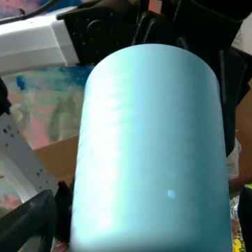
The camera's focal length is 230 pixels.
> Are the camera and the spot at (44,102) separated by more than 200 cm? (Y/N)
N.
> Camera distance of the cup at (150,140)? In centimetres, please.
7.9 cm.
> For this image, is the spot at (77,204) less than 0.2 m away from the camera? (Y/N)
Y.
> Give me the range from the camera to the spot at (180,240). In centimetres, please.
6.7 cm.
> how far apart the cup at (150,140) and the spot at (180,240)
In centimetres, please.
3.3 cm.
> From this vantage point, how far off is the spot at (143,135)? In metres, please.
0.080 m.
